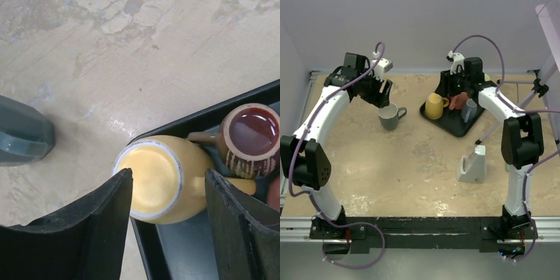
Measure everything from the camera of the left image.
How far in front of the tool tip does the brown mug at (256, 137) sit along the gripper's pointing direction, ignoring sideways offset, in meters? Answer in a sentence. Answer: In the gripper's forward direction, the gap from the tips to the brown mug at (256, 137) measures 0.044 m.
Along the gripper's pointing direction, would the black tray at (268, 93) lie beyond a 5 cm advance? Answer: yes
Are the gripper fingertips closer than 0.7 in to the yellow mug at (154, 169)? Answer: no
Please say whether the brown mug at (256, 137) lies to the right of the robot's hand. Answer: yes
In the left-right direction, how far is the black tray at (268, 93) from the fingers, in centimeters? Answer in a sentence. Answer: The TCP must translate sideways to align with the black tray at (268, 93), by 9.8 cm right.
